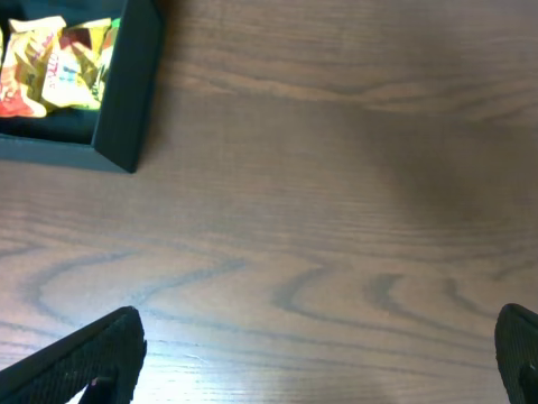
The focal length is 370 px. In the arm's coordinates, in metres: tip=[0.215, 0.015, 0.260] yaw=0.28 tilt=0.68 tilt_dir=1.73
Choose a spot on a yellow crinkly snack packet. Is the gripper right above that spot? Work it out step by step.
Yellow crinkly snack packet: pixel (34, 34)
Going straight down, the gripper lands at: (289, 303)
Offset right in the image ≈ -0.252 m
Offset up in the image ≈ 0.249 m
Image right, in the arm's axes = (cos(yaw), sin(yaw)) = (cos(0.28), sin(0.28)) = (0.961, 0.276)
Image up, in the arm's axes = (-sin(yaw), cos(yaw)) = (-0.276, 0.961)
Move = offset right × image right + offset up × image up = -0.252 × (0.961, 0.276) + 0.249 × (-0.276, 0.961) = (-0.311, 0.170) m
New position = tip + move = (0.215, 0.015) + (-0.311, 0.170) = (-0.096, 0.185) m
Length of the move = √((-0.311)² + 0.170²) = 0.354 m
Lined up (within 0.02 m)? 0.354 ≥ 0.02, so no
